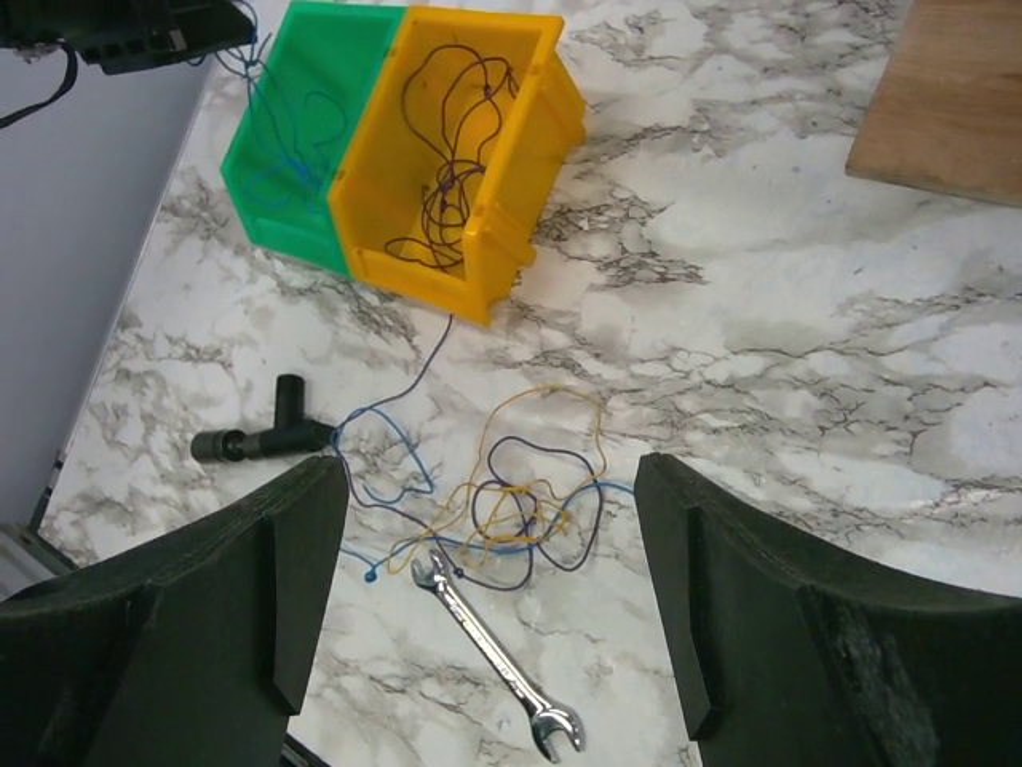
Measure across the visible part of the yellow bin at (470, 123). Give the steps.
Actual size ≈ 13.2 cm
Edge pixels: (366, 110), (552, 187)
Apparent size = √((552 - 366)² + (187 - 110)²) = 201 px
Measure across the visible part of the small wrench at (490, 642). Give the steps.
Actual size ≈ 12.7 cm
Edge pixels: (429, 559), (556, 731)
Apparent size = √((556 - 429)² + (731 - 559)²) = 214 px
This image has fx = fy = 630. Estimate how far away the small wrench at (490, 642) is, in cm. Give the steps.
Distance from the camera = focal length × actual size / apparent size = 630 × 12.7 / 214 = 37.4 cm
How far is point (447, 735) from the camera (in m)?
0.385
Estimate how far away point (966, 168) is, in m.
0.313
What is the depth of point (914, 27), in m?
0.336
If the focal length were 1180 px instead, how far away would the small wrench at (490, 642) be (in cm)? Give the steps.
Distance from the camera = focal length × actual size / apparent size = 1180 × 12.7 / 214 = 70.0 cm
